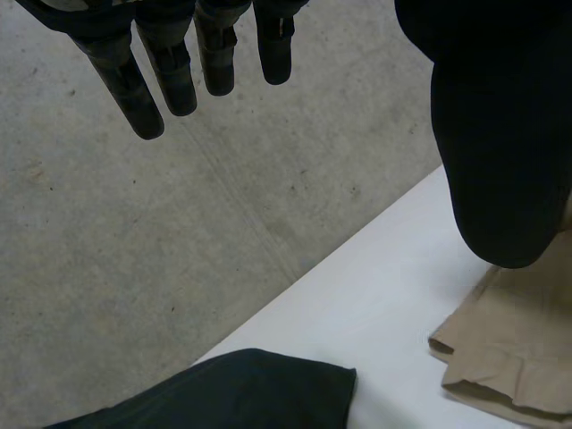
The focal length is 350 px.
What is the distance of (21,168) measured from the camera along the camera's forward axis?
54.1cm

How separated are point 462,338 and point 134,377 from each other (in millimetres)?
528

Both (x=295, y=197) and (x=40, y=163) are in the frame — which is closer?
(x=40, y=163)

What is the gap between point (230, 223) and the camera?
2.124 ft

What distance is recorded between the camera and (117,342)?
0.579 m

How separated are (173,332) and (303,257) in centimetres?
27.3

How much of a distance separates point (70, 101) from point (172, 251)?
296 millimetres

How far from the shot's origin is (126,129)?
0.594 m

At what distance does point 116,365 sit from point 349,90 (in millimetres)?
681

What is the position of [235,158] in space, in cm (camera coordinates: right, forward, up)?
(-9.6, 65.5, 11.0)

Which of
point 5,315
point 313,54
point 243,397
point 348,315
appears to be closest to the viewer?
point 243,397

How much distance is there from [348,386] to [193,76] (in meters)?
0.565

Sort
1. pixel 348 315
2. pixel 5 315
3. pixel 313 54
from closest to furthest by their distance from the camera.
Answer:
pixel 348 315, pixel 5 315, pixel 313 54

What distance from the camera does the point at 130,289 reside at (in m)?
0.588

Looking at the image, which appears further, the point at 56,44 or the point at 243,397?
the point at 56,44

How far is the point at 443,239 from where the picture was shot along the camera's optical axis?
1.560 ft

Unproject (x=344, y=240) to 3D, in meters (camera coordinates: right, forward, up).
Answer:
(0.118, 0.723, -0.048)

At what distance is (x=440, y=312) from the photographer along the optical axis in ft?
1.134

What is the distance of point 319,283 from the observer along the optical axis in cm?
60.0

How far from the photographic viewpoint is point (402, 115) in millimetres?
781

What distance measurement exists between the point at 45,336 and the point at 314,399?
47.4 cm

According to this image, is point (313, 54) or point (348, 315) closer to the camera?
point (348, 315)

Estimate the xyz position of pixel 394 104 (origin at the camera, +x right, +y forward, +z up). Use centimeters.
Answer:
(23.9, 77.5, 25.2)
